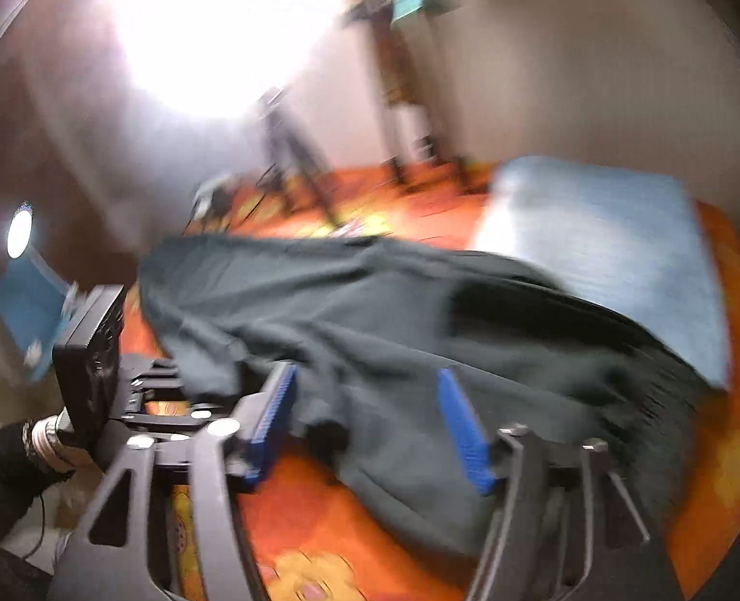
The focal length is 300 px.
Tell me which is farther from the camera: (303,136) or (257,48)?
(303,136)

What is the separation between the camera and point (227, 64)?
0.34m

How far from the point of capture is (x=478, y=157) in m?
0.38

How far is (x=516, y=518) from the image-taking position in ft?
0.14

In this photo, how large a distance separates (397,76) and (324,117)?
0.581 ft

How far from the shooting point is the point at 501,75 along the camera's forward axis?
26.6cm

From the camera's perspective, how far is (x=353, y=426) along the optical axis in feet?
0.56

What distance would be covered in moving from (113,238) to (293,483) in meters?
2.02

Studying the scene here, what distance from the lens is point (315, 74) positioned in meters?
0.36

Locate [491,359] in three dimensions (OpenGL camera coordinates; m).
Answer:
(0.075, -0.037, -0.170)

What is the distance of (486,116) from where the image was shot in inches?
12.79

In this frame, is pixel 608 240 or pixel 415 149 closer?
pixel 608 240

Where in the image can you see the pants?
(412, 327)

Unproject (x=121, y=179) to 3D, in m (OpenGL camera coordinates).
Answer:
(-1.022, 0.490, -0.816)

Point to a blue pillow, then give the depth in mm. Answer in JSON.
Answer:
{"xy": [605, 240], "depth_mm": 190}

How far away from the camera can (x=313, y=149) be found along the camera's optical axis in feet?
1.63

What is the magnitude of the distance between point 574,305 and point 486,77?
1.045 ft

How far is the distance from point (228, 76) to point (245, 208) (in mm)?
282

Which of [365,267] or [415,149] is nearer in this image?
[365,267]
